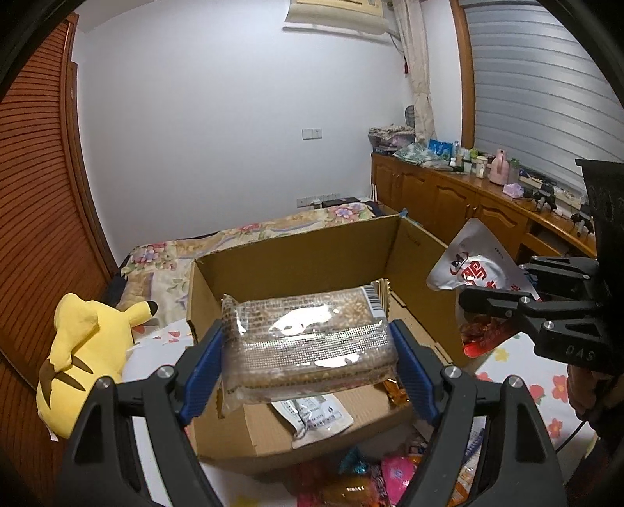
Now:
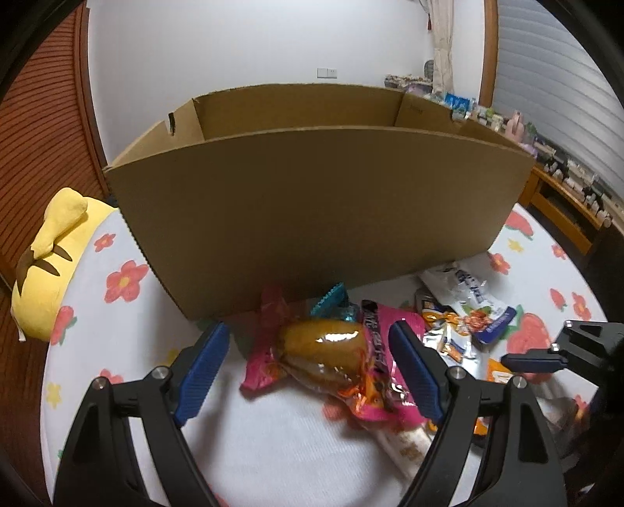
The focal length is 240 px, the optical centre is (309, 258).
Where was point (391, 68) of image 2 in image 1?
[374, 121]
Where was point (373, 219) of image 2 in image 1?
[376, 428]
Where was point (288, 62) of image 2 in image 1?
[273, 127]
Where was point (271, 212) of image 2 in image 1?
[311, 452]
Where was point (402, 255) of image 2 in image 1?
[398, 422]
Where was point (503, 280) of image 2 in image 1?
hidden
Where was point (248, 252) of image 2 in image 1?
[295, 459]
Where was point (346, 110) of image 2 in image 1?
[346, 250]
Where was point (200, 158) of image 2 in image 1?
[269, 457]
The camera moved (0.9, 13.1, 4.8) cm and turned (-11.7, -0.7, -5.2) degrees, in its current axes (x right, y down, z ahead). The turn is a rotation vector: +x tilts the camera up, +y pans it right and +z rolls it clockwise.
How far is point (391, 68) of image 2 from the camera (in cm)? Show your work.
Same point in image 1: (374, 121)
Lens distortion: too large to triangulate
Depth ≈ 155.4 cm
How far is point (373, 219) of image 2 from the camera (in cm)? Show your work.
Same point in image 1: (376, 428)
Lens distortion: too large to triangulate
Depth ≈ 13.1 cm
